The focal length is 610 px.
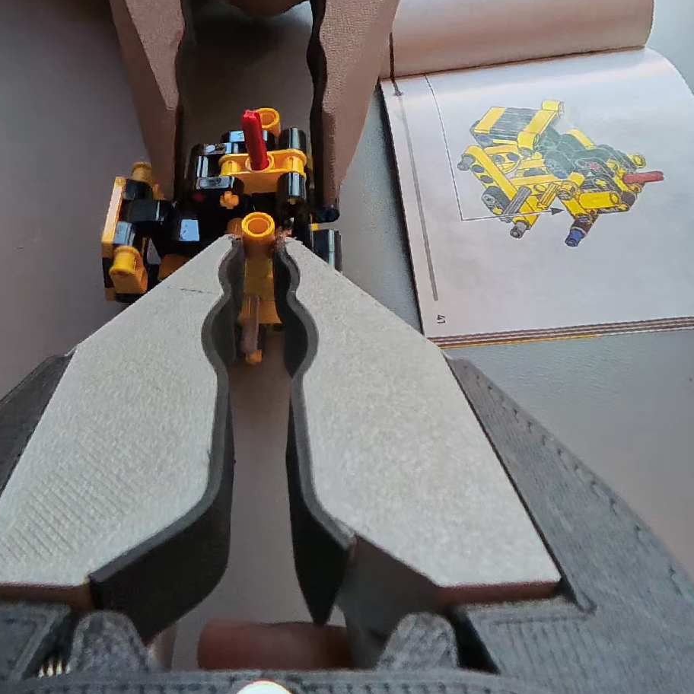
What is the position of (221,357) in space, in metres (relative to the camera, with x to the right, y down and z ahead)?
(-0.023, 0.001, 0.106)

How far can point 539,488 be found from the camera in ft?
0.266

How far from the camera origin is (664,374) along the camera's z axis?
0.186 meters

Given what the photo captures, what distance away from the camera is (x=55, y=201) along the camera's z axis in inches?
8.70

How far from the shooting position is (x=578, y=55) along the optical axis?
0.809 feet

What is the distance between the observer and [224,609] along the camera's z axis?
0.517ft

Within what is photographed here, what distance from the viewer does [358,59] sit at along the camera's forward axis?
6.27 inches

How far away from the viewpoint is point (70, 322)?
0.643ft

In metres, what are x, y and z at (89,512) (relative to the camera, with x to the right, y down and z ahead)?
(-0.031, 0.019, 0.070)

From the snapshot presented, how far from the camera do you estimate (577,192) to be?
0.689 ft

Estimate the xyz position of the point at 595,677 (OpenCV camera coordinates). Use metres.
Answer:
(0.022, 0.030, 0.063)

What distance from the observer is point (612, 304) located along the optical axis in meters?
0.194
